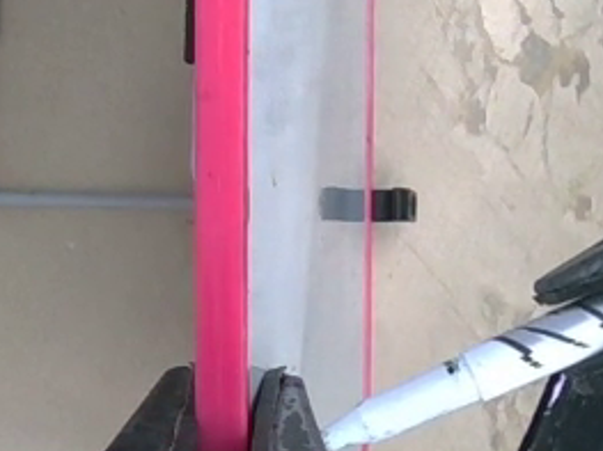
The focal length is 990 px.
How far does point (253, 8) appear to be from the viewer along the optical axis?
4.67 inches

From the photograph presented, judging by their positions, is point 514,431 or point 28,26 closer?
point 28,26

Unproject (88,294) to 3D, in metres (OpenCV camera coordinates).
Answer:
(-0.077, 0.025, 0.351)

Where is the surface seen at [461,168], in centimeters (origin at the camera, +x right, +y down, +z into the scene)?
(7.1, -2.5, 44.0)

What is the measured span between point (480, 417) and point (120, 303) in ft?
0.61

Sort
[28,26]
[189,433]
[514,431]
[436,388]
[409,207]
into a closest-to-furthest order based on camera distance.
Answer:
1. [189,433]
2. [436,388]
3. [28,26]
4. [409,207]
5. [514,431]

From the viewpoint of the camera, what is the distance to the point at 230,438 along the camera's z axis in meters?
0.12

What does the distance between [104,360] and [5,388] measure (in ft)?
0.12

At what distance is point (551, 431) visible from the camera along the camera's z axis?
47.1cm

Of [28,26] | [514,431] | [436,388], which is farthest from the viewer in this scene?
[514,431]

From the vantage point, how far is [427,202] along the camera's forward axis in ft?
1.41

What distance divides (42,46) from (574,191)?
264mm

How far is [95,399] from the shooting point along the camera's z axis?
13.92 inches

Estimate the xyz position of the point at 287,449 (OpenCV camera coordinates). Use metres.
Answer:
(-0.002, 0.026, 0.112)

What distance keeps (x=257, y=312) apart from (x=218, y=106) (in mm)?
29

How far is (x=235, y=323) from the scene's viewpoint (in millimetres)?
115

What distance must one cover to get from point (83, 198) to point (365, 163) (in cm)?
11.1

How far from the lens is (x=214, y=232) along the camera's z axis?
115 mm

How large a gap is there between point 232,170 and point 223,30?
0.052ft

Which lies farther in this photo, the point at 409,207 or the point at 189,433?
the point at 409,207

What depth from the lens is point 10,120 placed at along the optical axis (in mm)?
335

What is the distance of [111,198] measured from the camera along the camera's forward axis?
35.2 cm
